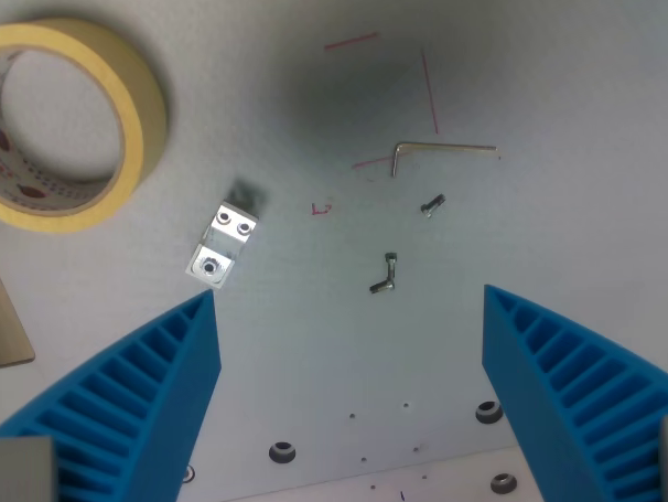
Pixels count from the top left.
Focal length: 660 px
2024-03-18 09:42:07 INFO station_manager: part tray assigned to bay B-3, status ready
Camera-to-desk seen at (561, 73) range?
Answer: Approximately 35.4 centimetres.
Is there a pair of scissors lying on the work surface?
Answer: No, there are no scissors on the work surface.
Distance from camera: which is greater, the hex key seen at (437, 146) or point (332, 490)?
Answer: Point (332, 490).
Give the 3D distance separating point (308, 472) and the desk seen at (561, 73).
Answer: Approximately 30.0 centimetres.
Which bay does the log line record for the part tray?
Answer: Bay B-3
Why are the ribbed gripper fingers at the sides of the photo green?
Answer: The ribbed gripper fingers are not green; they are blue.
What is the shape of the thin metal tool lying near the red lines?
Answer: The thin metal tool is L-shaped.
